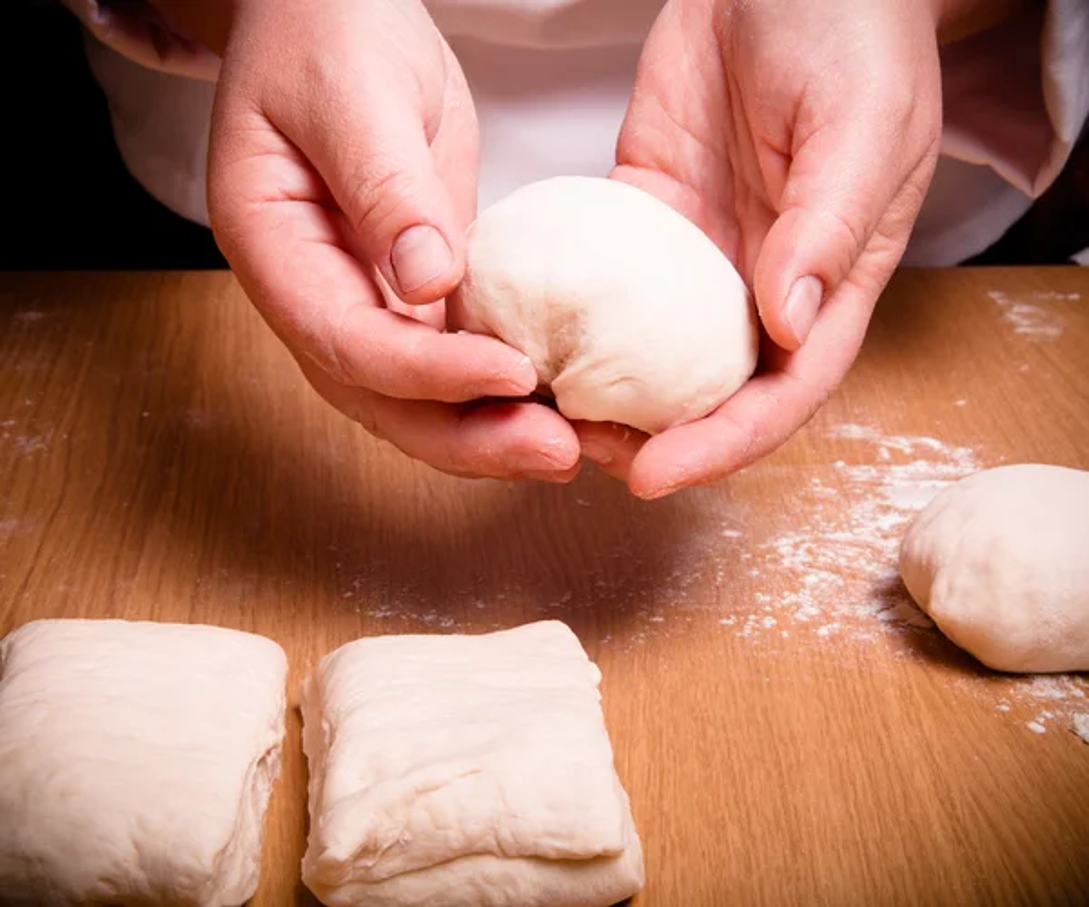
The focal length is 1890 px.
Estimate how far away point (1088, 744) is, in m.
0.44
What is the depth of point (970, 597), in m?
0.45
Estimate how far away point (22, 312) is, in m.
0.58
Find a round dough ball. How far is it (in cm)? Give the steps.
Pixel: (608, 302)
Opposite edges: (474, 225), (746, 378)
Apparent size = sqrt((746 - 474)^2 + (378 - 225)^2) = 312 px
True size ≈ 7.2 cm
Depth = focal length * true size / apparent size = 1890 * 7.2 / 312 = 43.6 cm
